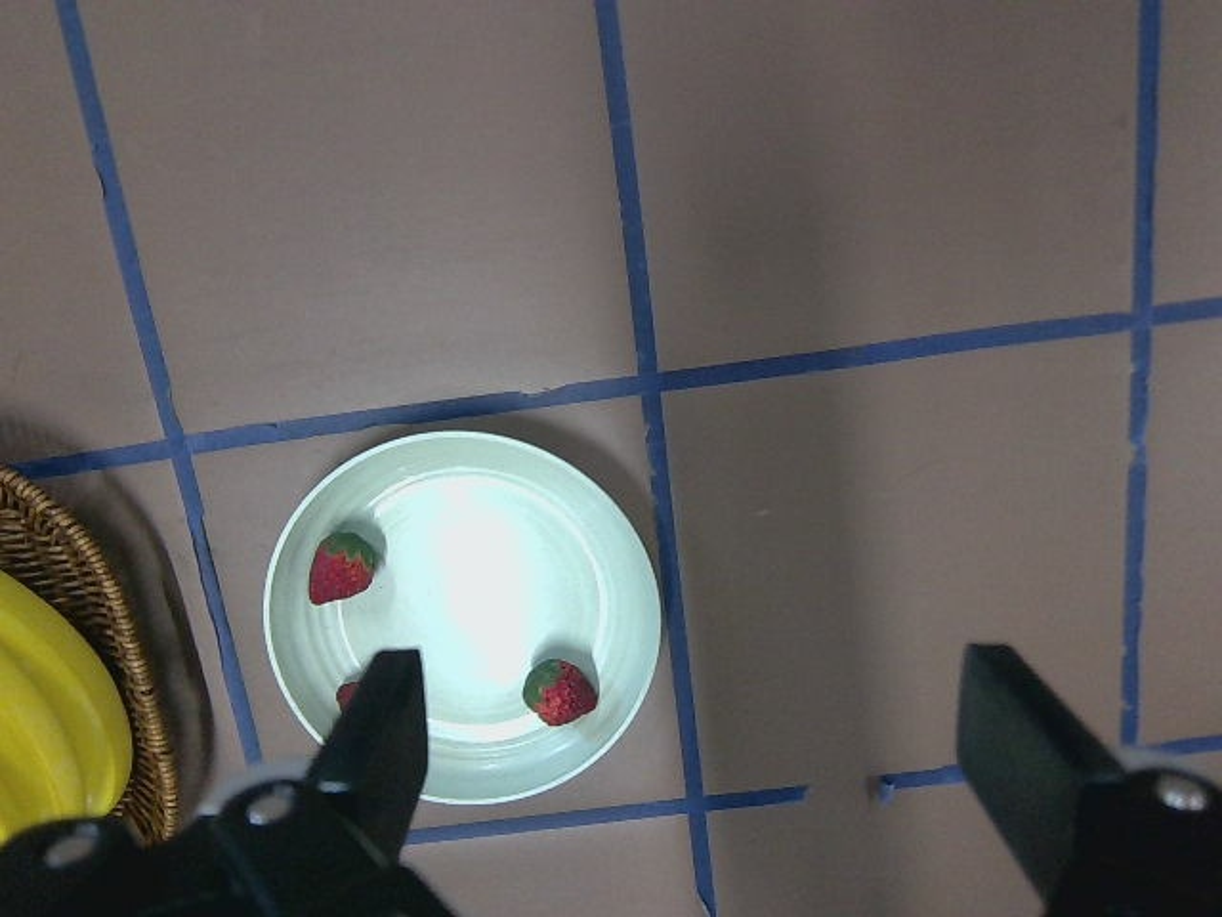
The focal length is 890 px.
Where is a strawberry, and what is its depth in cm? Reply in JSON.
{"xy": [558, 688], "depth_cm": 44.7}
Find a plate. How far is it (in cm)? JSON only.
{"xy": [510, 568], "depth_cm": 45.4}
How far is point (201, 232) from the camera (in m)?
0.420
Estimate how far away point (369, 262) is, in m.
0.424
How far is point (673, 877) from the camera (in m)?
0.507
